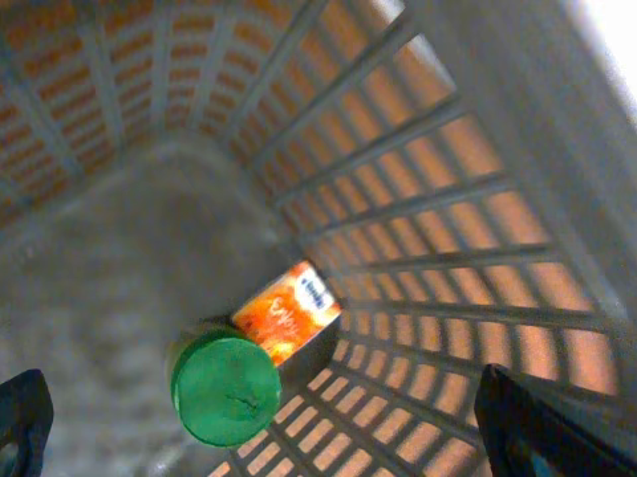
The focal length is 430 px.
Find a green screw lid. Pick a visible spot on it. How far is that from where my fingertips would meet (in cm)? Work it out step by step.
Where the fingertips would meet: pixel (263, 392), depth: about 9.5 cm
Green screw lid: pixel (226, 378), depth: about 26.0 cm
Forward = object depth - fingertip depth = 26.0 - 9.5 = 16.5 cm
Right of the fingertips: about -2.4 cm
Down from the fingertips: about 5.0 cm
Distance = sqrt(forward^2 + right^2 + down^2) = sqrt(16.5^2 + (-2.4)^2 + 5.0^2) = 17.4 cm
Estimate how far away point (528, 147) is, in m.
0.160
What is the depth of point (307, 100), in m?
0.233
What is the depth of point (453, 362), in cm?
24.5
